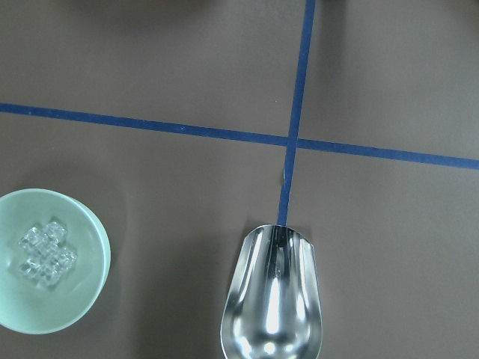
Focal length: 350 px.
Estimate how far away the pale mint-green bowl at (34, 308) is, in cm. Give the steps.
Real size ~ 13.2 cm
Opposite edges: (55, 192), (55, 330)
Size in pixels = 330 - 192 = 138 px
Distance from the camera = focal length * real size / size in pixels = 350 * 13.2 / 138 = 33.5 cm
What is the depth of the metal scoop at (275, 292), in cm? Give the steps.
Real size ~ 9.0 cm
Opposite edges: (229, 292), (318, 292)
Size in pixels = 318 - 229 = 89 px
Distance from the camera = focal length * real size / size in pixels = 350 * 9.0 / 89 = 35.4 cm
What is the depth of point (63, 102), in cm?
37.5
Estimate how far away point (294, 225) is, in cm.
36.5
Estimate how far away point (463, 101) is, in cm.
35.8
